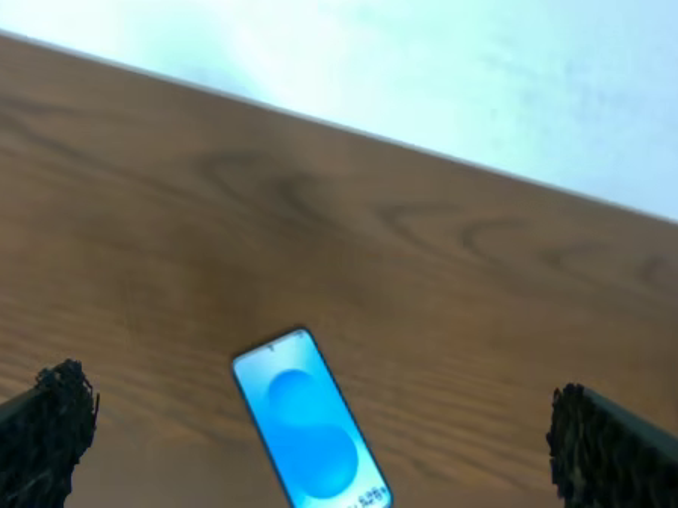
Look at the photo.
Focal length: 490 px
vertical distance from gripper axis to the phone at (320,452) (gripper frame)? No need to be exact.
Down by 25 cm
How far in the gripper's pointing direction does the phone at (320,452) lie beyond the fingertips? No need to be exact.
20 cm
